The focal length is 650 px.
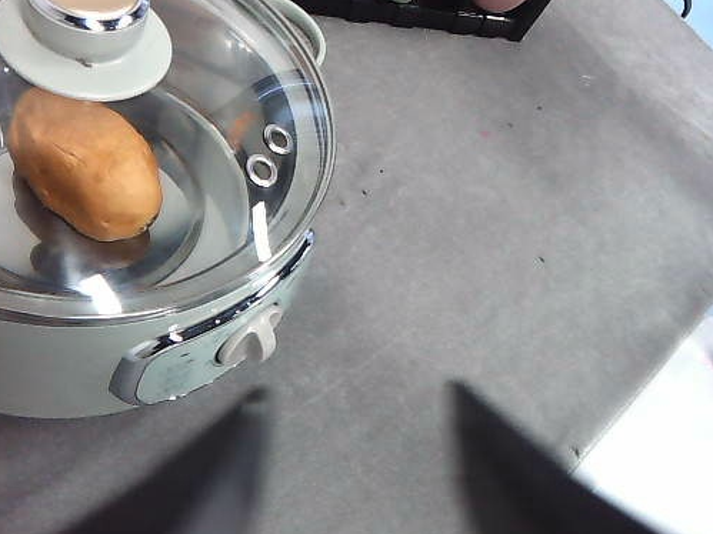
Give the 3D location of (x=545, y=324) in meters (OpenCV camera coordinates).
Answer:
(0.151, 0.046, 0.521)

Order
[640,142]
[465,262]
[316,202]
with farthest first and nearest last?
[640,142] > [465,262] > [316,202]

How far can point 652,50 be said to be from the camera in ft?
2.642

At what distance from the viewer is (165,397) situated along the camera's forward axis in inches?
13.00

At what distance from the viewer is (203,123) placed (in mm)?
428

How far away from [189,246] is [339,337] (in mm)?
120

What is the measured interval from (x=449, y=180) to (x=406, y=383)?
19.7cm

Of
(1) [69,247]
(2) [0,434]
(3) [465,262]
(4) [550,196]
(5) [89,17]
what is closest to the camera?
(5) [89,17]

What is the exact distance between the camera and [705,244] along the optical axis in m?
0.647

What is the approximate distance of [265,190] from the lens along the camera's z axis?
32.6cm

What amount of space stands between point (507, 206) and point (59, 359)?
1.333 feet

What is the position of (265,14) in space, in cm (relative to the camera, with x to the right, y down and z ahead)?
(-5.3, -14.7, 37.4)

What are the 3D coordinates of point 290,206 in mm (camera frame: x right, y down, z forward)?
(-32, -30, 319)

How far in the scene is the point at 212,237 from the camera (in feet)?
1.327

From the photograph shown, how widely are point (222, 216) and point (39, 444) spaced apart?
0.162 meters

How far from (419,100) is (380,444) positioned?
0.327 meters

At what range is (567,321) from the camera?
0.531 meters

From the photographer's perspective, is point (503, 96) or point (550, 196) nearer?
point (550, 196)

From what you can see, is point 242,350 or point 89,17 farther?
point 242,350

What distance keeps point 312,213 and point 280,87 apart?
9.5cm

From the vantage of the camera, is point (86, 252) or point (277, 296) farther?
point (86, 252)

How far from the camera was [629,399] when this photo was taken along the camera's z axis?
1.684 feet

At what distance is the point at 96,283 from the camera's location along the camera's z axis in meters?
0.370
